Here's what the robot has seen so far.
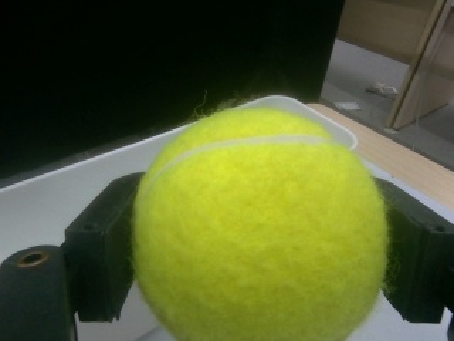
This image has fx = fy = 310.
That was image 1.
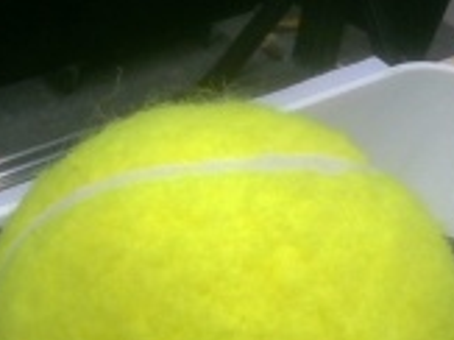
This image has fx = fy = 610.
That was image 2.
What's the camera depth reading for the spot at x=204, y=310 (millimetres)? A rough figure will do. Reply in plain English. Maybe 63 mm.
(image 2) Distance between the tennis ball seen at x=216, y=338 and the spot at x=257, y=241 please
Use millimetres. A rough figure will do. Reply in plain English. I'd say 11 mm.
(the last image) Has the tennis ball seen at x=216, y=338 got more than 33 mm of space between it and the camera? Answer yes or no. yes
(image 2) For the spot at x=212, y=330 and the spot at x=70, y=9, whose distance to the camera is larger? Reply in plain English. That's the spot at x=70, y=9.
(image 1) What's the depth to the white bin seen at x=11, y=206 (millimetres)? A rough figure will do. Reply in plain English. Around 197 mm.
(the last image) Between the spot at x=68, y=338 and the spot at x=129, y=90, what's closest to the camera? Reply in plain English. Should be the spot at x=68, y=338.
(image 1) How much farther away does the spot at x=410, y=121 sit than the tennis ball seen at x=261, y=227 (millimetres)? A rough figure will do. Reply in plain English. by 1599 mm
